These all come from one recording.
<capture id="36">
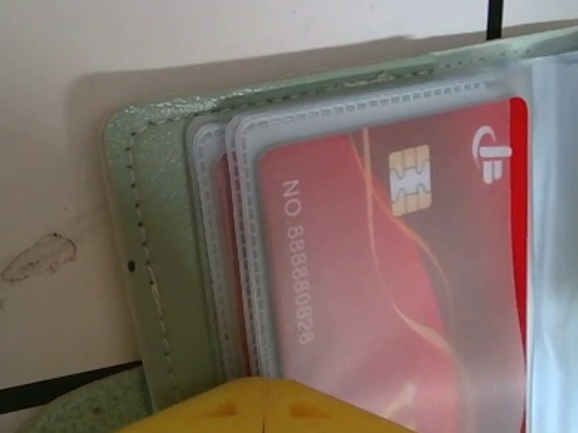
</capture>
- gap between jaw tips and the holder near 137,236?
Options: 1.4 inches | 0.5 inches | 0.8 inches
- 1.4 inches
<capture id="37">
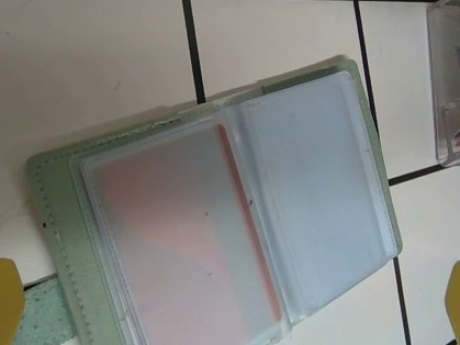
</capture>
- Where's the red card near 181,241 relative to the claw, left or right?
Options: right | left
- left
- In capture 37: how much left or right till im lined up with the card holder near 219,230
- left by 0.2 inches
